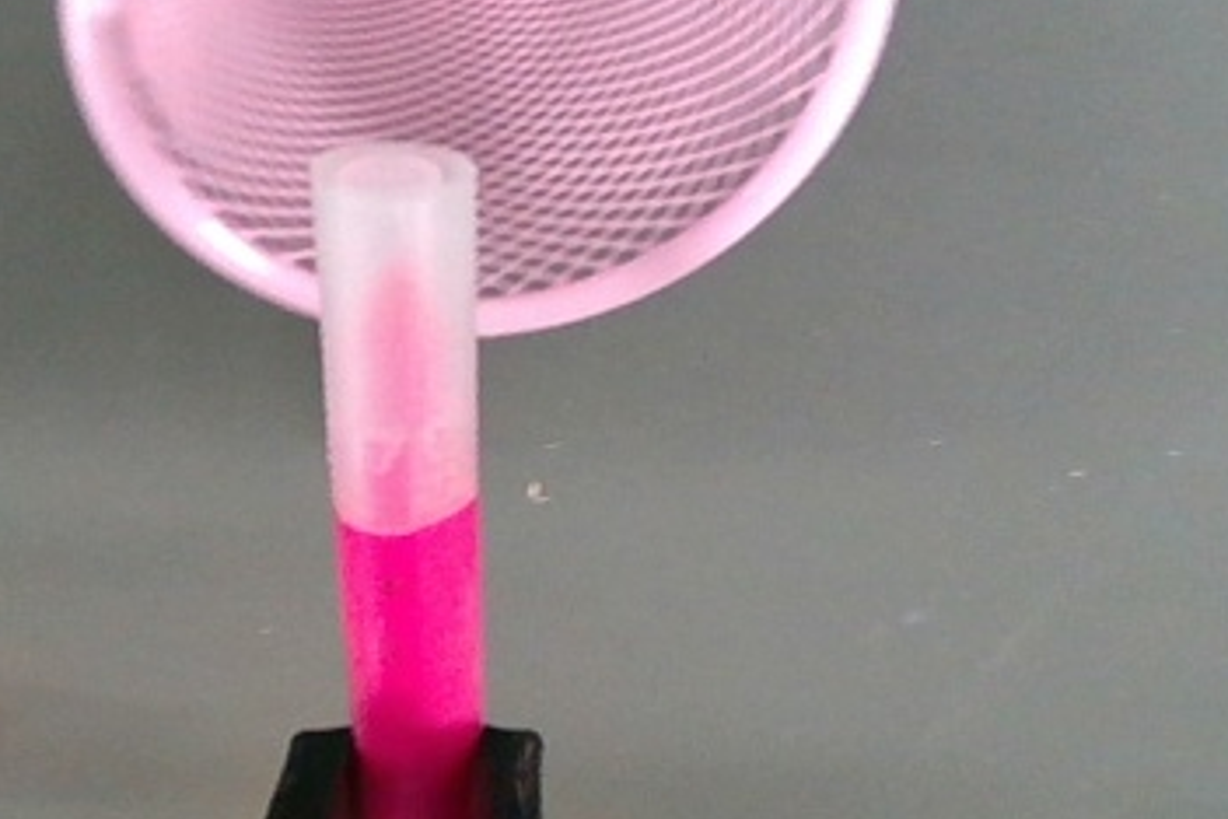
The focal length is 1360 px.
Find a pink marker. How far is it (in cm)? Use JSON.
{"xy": [397, 204], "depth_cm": 11.2}
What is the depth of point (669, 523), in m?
0.372
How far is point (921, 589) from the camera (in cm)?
41.3
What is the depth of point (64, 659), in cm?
37.8
